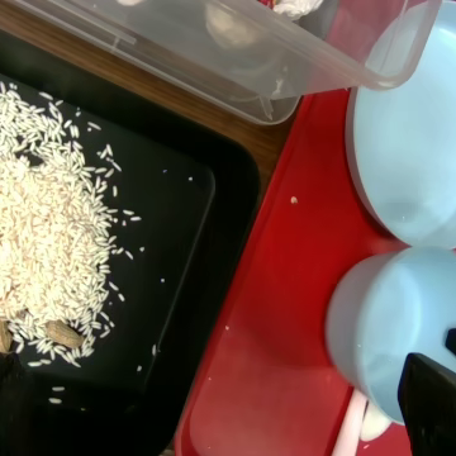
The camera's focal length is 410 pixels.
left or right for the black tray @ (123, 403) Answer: Left
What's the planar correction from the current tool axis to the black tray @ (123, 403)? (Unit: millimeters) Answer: Left: 57 millimeters, then down: 135 millimeters
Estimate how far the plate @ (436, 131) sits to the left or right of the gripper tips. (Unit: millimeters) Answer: Right: 177 millimeters
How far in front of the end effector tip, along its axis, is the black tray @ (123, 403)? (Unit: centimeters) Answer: 10.8 centimeters
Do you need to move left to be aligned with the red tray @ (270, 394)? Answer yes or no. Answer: No
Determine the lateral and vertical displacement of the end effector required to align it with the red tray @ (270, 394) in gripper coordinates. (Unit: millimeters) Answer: Right: 39 millimeters, then down: 164 millimeters
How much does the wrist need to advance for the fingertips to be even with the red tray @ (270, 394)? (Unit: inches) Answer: 5.6 inches
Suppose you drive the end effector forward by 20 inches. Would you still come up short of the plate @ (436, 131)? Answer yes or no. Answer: No
